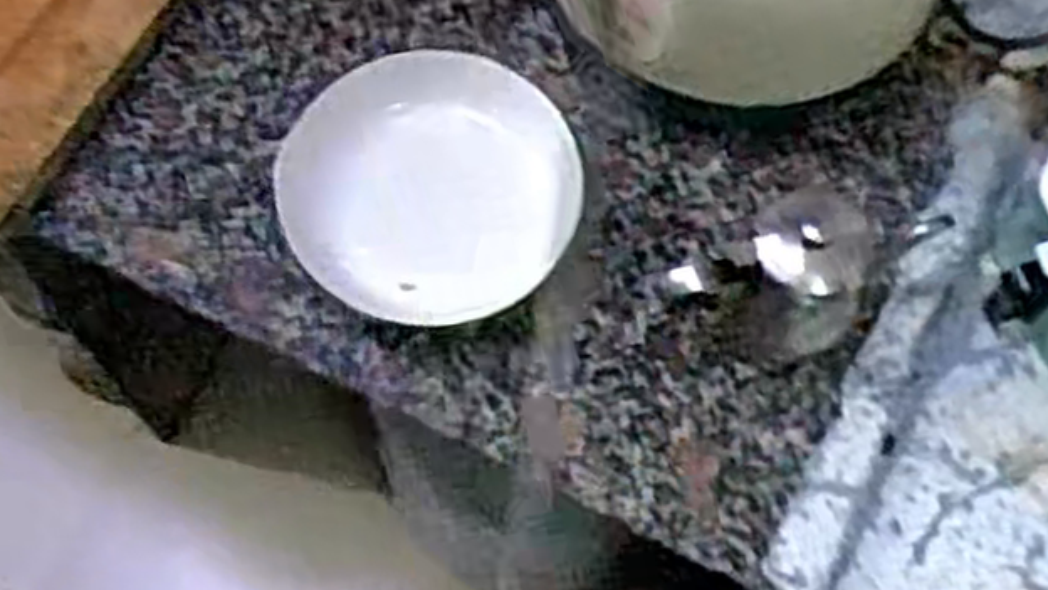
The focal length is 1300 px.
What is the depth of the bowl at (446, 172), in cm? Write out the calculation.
Edges: (272, 190), (584, 190)
Actual size ~ 18.1 cm
Apparent size = 584 - 272 = 312 px
Distance from the camera = focal length * actual size / apparent size = 1300 * 18.1 / 312 = 75.4 cm
